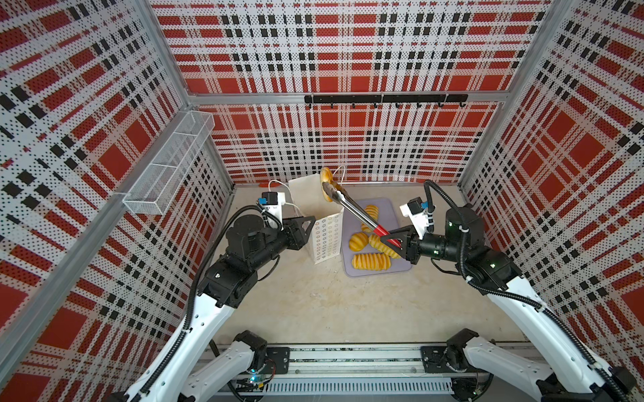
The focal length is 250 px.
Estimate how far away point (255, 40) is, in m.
0.78
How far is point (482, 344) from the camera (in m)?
0.61
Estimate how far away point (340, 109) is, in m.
0.97
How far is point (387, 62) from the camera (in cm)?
83.8
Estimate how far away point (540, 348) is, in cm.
43.1
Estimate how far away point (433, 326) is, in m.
0.82
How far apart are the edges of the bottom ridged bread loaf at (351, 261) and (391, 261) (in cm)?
14.9
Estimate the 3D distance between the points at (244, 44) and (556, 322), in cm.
105.2
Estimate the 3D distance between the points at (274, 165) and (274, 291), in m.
0.60
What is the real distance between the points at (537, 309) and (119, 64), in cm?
110.0
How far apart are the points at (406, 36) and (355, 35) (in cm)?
16.0
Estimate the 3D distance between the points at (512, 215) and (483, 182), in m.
0.23
